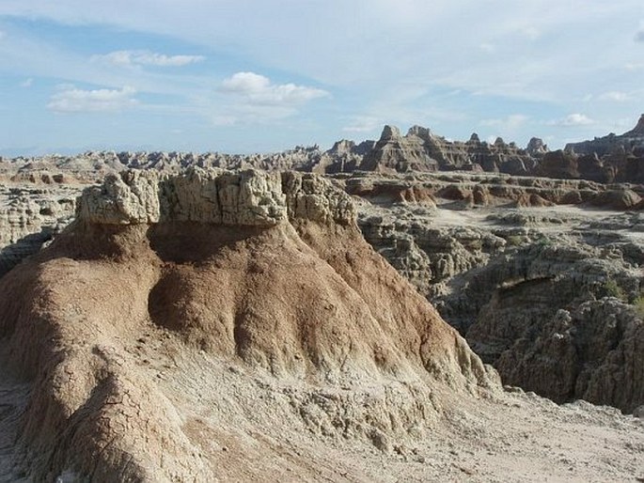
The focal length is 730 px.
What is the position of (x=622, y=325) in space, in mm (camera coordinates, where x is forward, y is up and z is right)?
(28719, -3296, 11783)

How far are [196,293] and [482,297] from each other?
27.6 metres

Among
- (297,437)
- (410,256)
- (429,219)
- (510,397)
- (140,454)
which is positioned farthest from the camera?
(429,219)

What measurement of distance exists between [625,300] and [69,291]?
26245 millimetres

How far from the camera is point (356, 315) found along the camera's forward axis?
63.8 feet

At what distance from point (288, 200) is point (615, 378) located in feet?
45.9

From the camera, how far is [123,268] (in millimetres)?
18250

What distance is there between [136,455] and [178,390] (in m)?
4.63

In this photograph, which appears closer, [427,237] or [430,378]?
[430,378]

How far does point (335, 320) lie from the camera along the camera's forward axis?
1861cm

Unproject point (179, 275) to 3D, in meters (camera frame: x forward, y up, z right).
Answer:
(18.38, -0.86, -3.58)

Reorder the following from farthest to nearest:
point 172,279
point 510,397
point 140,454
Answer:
point 510,397 → point 172,279 → point 140,454

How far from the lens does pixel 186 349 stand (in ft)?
54.2

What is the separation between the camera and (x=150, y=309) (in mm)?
17625

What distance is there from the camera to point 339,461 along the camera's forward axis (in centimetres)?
1494

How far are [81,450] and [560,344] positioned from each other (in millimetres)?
22910

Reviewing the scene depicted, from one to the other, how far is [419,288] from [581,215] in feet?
127

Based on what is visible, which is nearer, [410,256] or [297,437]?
[297,437]

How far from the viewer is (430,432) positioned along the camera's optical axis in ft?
59.8

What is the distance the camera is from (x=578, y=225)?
6806cm

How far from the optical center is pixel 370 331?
19.4 metres

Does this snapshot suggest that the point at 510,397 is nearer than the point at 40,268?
No

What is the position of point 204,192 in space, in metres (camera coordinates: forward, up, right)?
(19.94, 1.34, -3.20)
